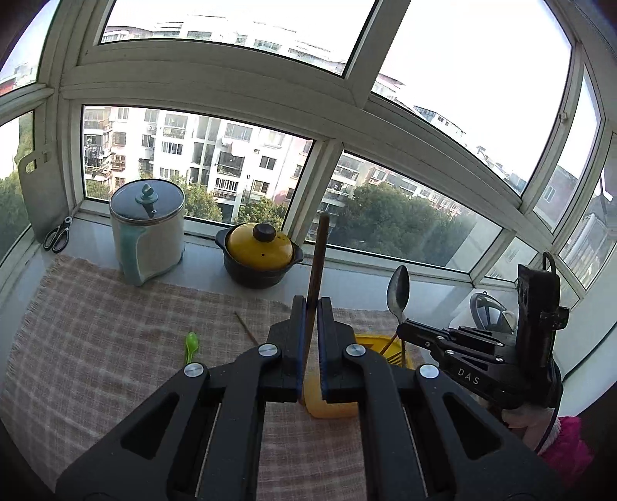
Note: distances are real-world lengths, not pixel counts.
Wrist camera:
- pixel <512, 269> → pixel <312, 222> length: 137.3 centimetres.
- shallower of pixel <329, 72> and pixel <294, 423>: Pixel <294, 423>.
- pixel <459, 364> distance to camera: 13.2 centimetres.
- sensor-to-pixel <145, 300> distance: 37.6 centimetres.
- less depth (pixel <512, 269> vs pixel <312, 222>): Pixel <312, 222>.
